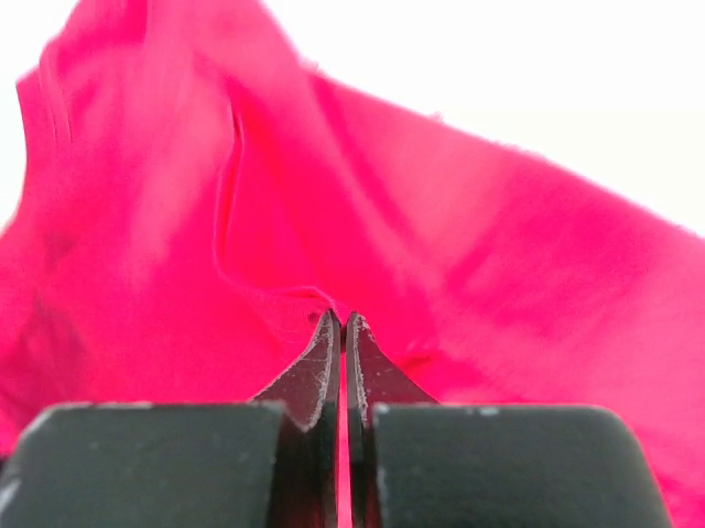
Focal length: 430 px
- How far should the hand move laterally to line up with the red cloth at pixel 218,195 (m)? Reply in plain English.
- I need to move sideways to line up with the red cloth at pixel 218,195, and the move is 0.055 m left.
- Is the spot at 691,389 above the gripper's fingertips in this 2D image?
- No.
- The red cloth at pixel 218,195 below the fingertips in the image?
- No.
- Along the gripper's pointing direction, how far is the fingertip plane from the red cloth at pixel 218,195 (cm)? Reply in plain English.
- The forward offset of the red cloth at pixel 218,195 from the gripper's fingertips along the approach axis is 6.5 cm.
